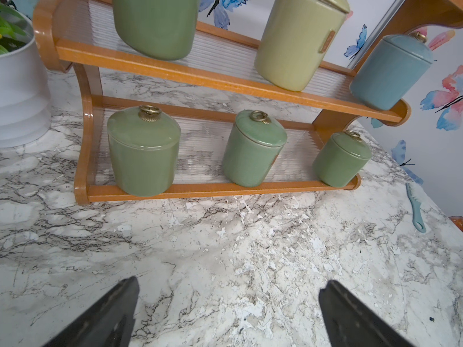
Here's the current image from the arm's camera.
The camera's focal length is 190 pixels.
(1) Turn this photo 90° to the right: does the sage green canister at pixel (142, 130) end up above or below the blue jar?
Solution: Above
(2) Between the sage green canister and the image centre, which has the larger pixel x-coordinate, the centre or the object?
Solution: The centre
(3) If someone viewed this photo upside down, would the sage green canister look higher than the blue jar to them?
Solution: Yes
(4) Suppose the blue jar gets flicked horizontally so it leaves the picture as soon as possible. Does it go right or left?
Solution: Right
